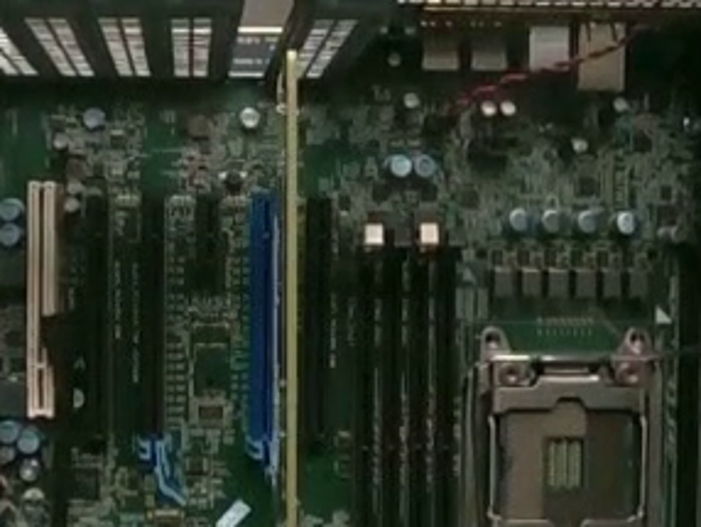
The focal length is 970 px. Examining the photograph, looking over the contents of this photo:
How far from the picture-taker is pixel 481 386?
37.5 cm

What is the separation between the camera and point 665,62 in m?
0.388

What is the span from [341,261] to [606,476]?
0.131 meters

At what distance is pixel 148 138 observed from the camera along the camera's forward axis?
35.8 cm

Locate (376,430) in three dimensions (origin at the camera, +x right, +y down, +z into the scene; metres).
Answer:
(0.009, 0.063, 0.369)

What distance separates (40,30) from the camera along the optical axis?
0.900 ft

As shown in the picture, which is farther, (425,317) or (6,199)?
(425,317)

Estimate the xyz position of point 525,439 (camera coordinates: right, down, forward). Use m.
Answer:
(0.065, 0.067, 0.377)

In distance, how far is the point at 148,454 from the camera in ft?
1.128

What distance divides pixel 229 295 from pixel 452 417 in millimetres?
97

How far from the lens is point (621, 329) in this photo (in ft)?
1.268

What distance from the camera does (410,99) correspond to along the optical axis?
36.2cm

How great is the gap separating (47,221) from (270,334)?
0.091 metres

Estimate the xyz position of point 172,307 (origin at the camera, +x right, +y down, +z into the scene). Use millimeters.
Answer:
(-67, 17, 359)

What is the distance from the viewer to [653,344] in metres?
0.388

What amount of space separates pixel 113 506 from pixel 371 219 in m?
0.146

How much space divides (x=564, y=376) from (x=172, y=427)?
150 mm

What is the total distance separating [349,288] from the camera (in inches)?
14.52

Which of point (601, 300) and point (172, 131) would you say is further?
point (601, 300)

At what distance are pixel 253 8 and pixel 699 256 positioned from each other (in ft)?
0.692

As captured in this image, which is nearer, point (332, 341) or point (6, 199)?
point (6, 199)
